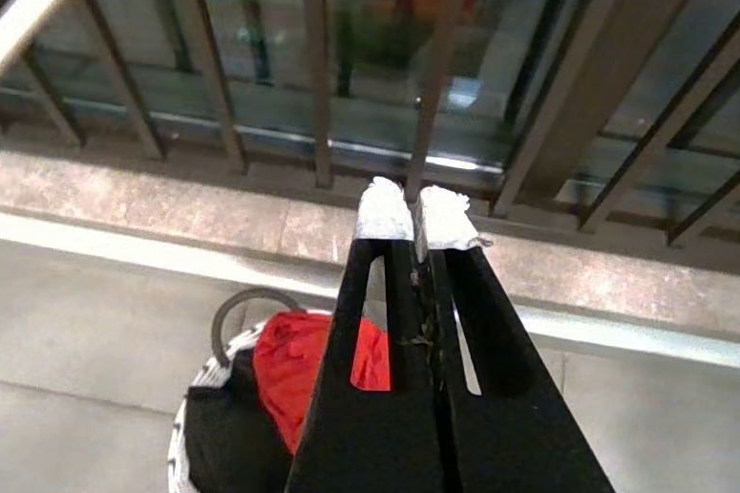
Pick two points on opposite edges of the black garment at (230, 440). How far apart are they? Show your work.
Real size ~ 11.1 cm
Opposite edges: (187, 456), (273, 425)
Size in pixels = sqrt((273 - 187)**2 + (456 - 425)**2) = 91 px
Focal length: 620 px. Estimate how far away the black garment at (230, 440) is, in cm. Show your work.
Distance = focal length * real size / size in pixels = 620 * 11.1 / 91 = 75.6 cm
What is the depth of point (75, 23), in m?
0.745
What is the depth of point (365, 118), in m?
0.836
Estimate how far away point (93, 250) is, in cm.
114.6
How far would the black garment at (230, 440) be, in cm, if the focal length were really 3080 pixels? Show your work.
Distance = focal length * real size / size in pixels = 3080 * 11.1 / 91 = 375.7 cm
